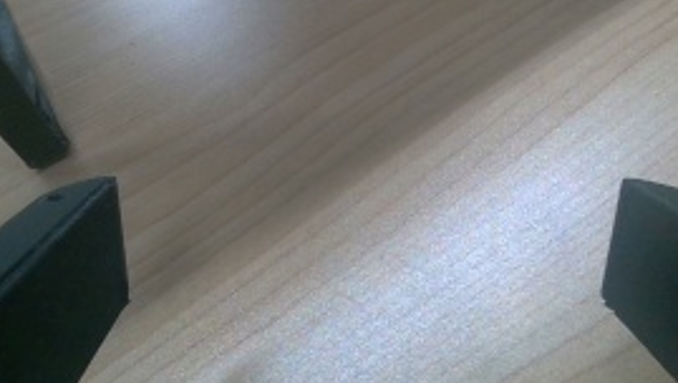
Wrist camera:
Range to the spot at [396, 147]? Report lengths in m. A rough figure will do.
I'd say 0.16 meters.
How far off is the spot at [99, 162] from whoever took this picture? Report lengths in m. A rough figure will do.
About 0.17 meters from the camera.
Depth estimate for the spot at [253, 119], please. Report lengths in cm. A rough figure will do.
Close to 17 centimeters.
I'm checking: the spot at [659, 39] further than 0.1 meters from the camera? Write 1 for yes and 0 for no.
1
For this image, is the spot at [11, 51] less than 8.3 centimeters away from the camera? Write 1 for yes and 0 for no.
0
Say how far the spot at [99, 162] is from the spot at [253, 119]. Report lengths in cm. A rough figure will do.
5 centimeters or so.
